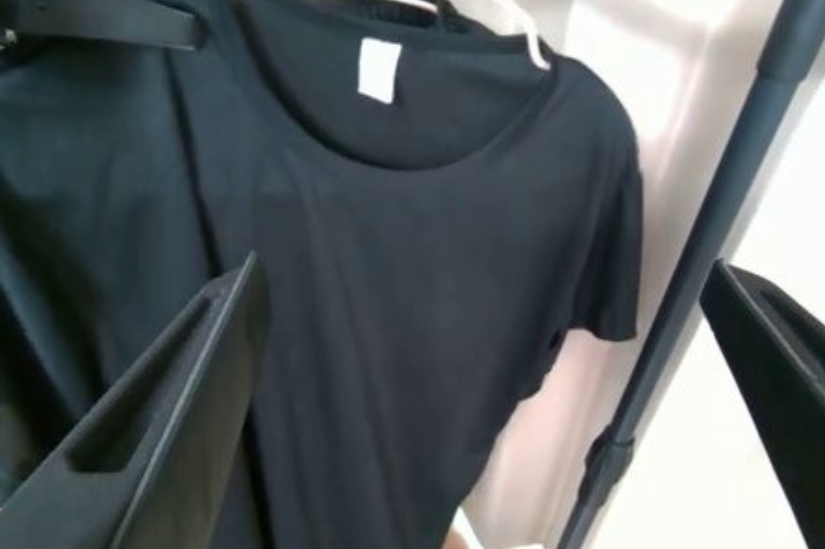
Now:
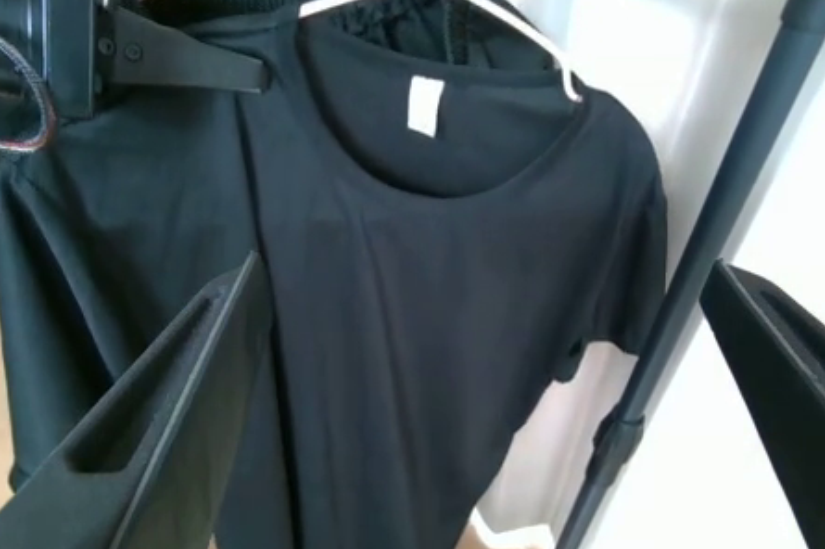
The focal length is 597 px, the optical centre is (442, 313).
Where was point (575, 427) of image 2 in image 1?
[568, 446]
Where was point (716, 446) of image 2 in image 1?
[707, 466]
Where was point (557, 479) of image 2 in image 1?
[550, 498]
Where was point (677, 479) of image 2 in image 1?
[669, 499]
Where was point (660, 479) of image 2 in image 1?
[653, 499]
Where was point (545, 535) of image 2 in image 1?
out of view
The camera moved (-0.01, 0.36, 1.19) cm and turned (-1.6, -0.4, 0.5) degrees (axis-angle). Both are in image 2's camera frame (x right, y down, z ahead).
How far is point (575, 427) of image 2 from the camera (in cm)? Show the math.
In image 1: (568, 446)
Lens distortion: small
Corrected for the turn = (568, 446) rotated by (1.6, 0.4, -0.5) degrees = (573, 428)
Parallax in x = 573 - 575 = -2 px, too small to triangulate
Depth by eye ~ 91.4 cm
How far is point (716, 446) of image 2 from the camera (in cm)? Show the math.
In image 1: (707, 466)
Lens distortion: small
Corrected for the turn = (707, 466) rotated by (1.6, 0.4, -0.5) degrees = (711, 446)
Parallax in x = 711 - 716 = -5 px, too small to triangulate
Depth by eye ~ 71.6 cm
